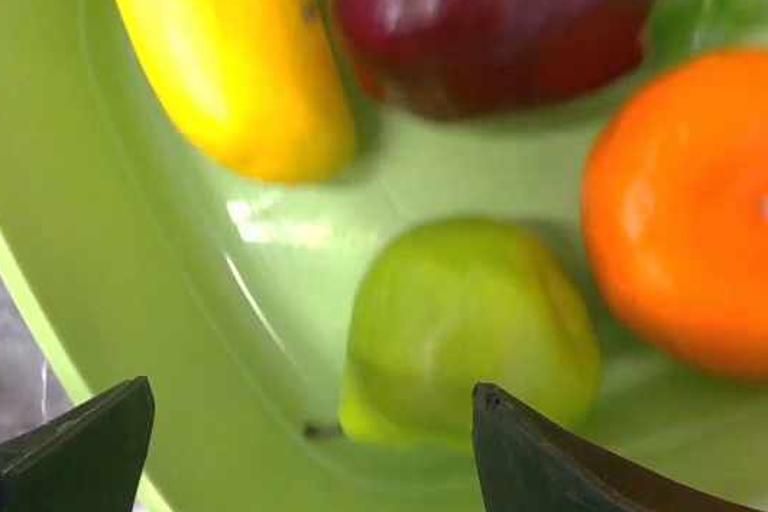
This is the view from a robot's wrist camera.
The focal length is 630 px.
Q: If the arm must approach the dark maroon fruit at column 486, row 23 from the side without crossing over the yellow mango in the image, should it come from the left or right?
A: Right
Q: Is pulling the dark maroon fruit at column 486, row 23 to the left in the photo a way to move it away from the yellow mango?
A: No
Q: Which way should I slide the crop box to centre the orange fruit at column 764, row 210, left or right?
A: Right
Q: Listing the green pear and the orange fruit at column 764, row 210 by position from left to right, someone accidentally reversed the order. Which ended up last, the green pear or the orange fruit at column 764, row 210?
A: The green pear
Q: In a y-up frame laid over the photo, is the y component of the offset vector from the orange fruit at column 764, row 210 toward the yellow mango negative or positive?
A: Positive
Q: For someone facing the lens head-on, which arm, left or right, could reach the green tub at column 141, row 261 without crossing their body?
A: Right
